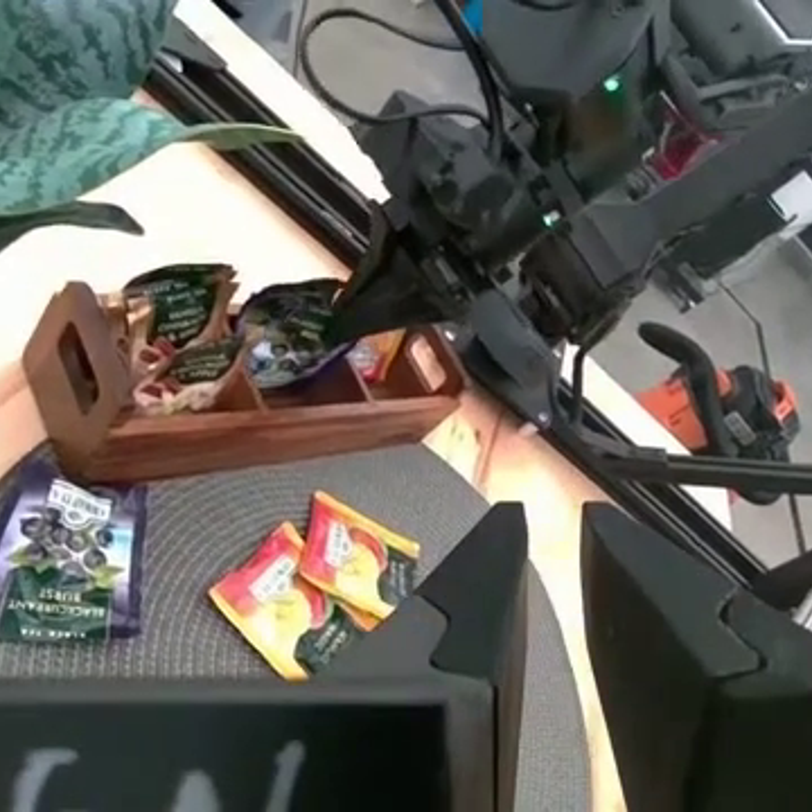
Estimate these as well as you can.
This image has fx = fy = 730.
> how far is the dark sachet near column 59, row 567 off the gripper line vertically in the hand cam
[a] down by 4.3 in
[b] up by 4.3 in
[a] down by 4.3 in
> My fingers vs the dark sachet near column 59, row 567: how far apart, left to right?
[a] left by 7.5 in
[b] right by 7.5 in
[a] left by 7.5 in
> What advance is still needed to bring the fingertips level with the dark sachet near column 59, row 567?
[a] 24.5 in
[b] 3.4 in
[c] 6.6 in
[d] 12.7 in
[c] 6.6 in
